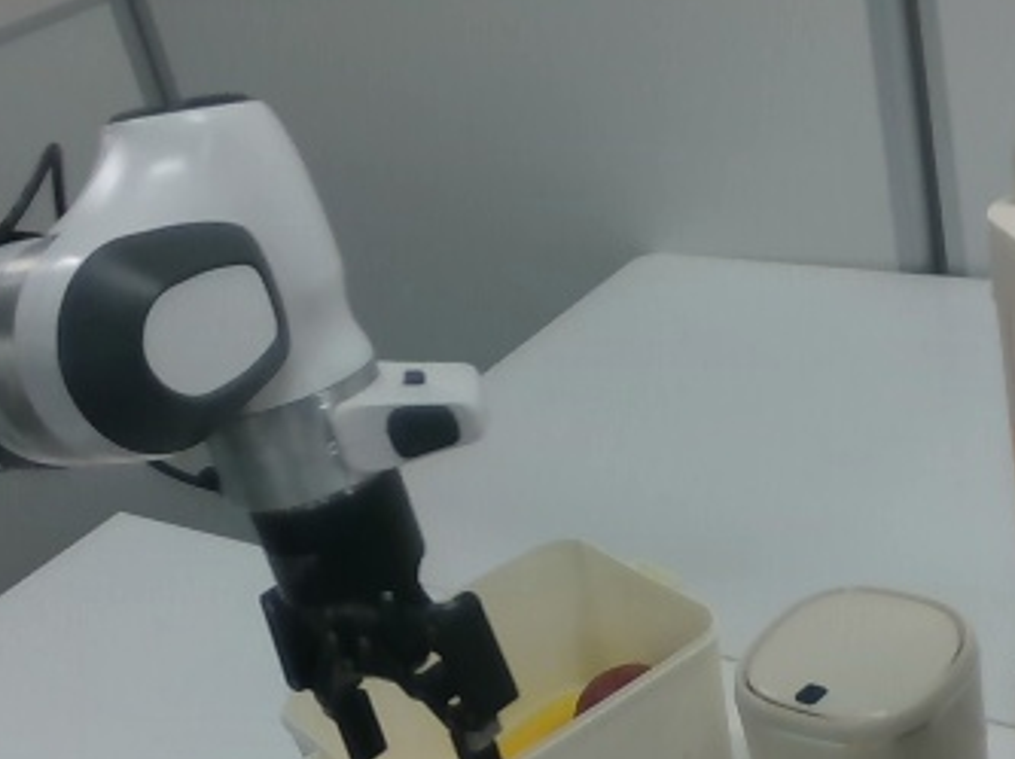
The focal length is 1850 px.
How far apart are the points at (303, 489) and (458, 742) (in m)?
0.15
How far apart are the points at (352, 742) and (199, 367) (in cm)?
27.5
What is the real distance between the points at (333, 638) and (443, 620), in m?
0.08
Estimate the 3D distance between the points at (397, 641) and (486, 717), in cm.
5.8
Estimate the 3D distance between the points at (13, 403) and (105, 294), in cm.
6.4
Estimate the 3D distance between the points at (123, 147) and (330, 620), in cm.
25.2
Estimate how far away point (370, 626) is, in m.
0.89
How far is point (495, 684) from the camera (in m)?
0.88
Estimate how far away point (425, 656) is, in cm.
89.8
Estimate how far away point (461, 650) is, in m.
0.86
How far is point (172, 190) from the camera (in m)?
0.76
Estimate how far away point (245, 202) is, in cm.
78.4
